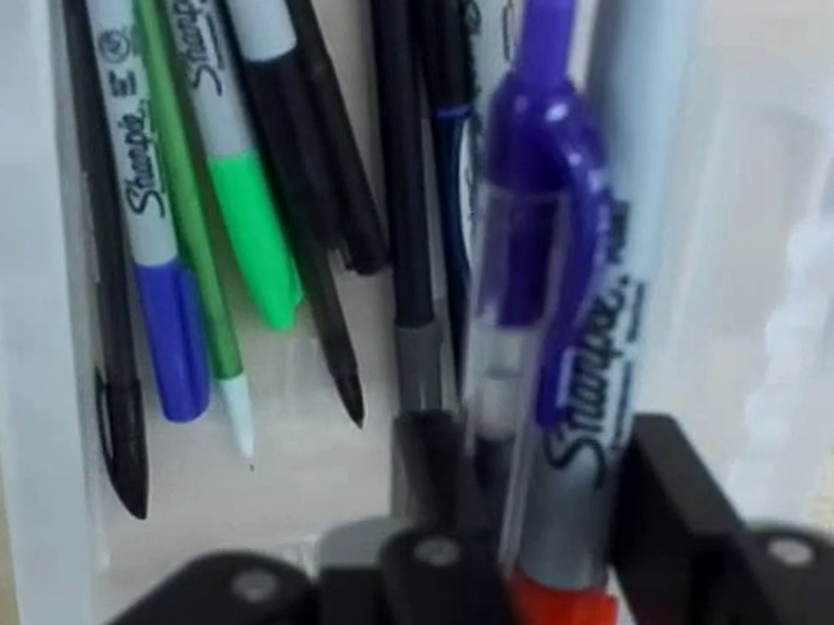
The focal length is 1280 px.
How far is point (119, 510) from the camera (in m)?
0.357
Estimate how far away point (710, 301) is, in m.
0.366
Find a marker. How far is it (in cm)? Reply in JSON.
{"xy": [168, 285], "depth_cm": 30.8}
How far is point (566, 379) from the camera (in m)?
0.150
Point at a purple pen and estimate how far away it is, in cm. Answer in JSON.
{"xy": [540, 220], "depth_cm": 14.4}
